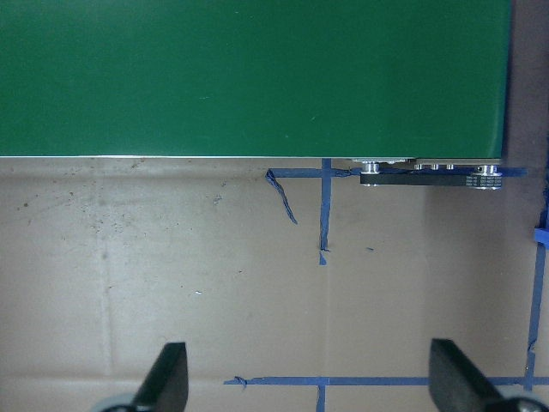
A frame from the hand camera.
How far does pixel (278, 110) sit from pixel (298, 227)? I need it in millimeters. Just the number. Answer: 139
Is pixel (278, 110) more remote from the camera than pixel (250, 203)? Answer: No.
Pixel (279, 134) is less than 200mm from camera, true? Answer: No.
